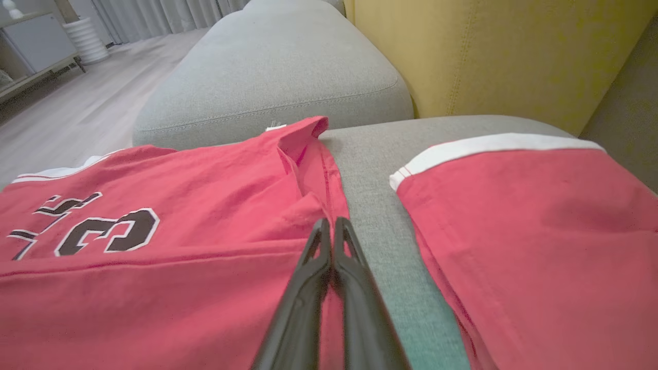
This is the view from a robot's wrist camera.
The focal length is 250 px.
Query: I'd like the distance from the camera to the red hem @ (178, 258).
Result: 15.0 cm
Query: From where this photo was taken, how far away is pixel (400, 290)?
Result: 14.6 cm
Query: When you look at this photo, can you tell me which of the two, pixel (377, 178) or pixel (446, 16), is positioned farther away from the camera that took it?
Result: Pixel (446, 16)
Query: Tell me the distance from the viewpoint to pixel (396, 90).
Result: 46.7 cm
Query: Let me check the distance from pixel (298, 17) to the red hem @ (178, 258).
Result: 92.5 cm
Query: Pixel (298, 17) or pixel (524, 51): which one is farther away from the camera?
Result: Pixel (298, 17)
